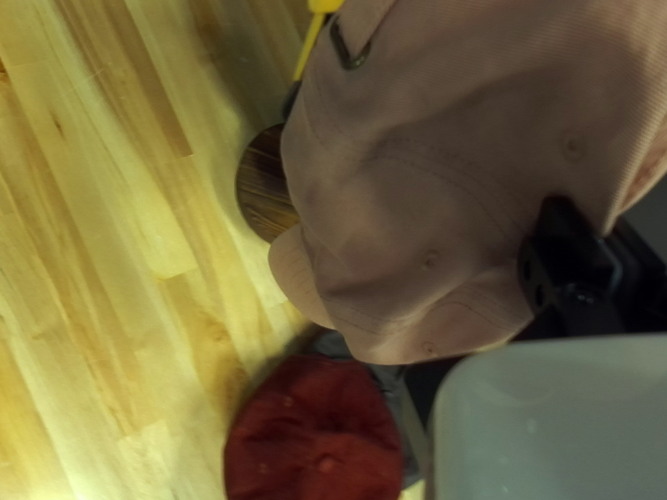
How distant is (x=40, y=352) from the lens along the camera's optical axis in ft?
1.508

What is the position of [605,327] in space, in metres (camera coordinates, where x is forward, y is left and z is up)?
(0.096, -0.055, -0.016)

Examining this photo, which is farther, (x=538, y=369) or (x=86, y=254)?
(x=86, y=254)

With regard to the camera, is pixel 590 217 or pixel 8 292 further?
pixel 8 292

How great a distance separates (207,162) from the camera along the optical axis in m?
0.554

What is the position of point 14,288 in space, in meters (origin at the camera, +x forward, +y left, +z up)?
(0.467, 0.291, -0.036)

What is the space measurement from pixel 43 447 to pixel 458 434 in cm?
48.6

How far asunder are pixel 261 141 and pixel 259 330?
20.0 cm

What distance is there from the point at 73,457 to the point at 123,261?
18.1cm

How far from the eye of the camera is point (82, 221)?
1.634 ft

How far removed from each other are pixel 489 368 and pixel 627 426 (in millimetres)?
19

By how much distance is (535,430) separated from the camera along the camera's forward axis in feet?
0.209

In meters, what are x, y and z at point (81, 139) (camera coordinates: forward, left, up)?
(0.516, 0.255, 0.113)

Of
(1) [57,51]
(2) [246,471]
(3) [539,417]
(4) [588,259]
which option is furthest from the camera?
(1) [57,51]

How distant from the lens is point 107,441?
454 mm

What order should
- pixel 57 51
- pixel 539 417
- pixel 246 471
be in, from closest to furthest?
pixel 539 417 → pixel 246 471 → pixel 57 51

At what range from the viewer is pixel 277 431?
1.490 ft

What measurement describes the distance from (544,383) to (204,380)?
1.531ft

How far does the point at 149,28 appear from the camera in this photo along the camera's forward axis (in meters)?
0.570

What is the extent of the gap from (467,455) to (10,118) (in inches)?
22.48

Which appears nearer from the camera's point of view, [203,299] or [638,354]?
[638,354]

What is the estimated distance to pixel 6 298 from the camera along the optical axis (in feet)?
1.519

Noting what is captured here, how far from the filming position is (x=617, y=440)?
6.0cm
